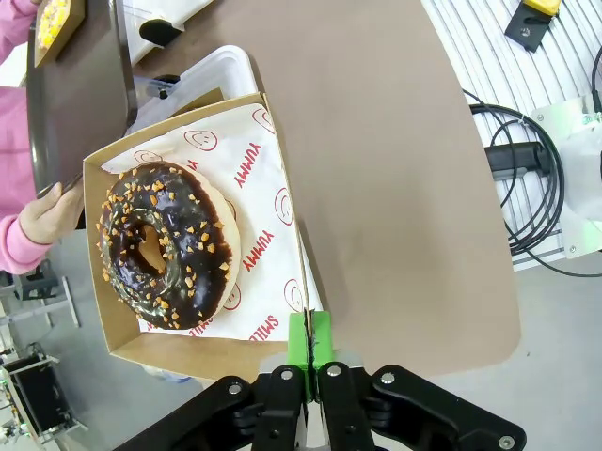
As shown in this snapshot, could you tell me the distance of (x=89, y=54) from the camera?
13.42 inches

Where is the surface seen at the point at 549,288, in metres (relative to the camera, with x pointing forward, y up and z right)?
(1.012, -0.219, 0.924)

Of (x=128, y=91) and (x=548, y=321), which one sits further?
(x=548, y=321)

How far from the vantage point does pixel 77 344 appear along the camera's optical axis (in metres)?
2.663

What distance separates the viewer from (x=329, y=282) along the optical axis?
1.506 ft

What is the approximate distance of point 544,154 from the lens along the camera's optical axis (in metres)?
0.398

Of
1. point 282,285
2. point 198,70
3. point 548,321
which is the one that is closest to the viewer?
point 282,285

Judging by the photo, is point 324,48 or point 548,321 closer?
point 324,48

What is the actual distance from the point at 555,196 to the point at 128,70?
1.923 feet

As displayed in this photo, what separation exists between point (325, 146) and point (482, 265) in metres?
0.249

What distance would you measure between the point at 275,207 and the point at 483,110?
43.1 centimetres

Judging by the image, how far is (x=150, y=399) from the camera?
2191mm

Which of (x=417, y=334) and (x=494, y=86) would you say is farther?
(x=494, y=86)

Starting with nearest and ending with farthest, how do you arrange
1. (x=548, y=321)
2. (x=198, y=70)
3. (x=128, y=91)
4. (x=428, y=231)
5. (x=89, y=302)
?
(x=128, y=91) < (x=428, y=231) < (x=198, y=70) < (x=548, y=321) < (x=89, y=302)

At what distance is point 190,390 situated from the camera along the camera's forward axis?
1952 mm

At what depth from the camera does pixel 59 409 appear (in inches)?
121.62

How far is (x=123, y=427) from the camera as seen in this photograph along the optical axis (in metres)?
2.540

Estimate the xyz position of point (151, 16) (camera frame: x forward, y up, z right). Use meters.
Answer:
(0.475, 0.376, -0.262)

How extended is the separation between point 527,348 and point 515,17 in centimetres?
117.4

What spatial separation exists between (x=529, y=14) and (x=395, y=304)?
0.514 m

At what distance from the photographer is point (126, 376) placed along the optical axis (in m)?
2.301

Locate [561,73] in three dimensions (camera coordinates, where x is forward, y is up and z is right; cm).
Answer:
(38.7, 25.1, 41.7)

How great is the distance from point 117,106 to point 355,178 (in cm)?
29.9
